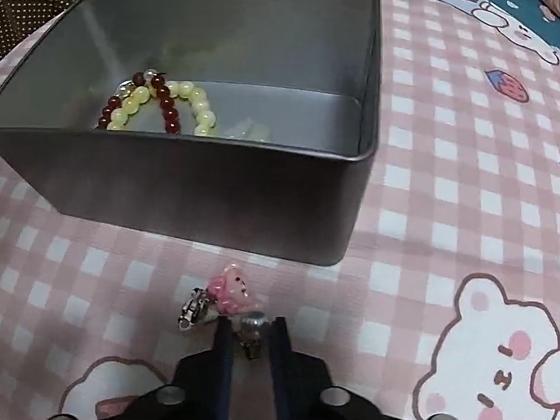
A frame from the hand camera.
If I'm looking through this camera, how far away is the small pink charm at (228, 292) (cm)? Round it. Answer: Roughly 13 cm.
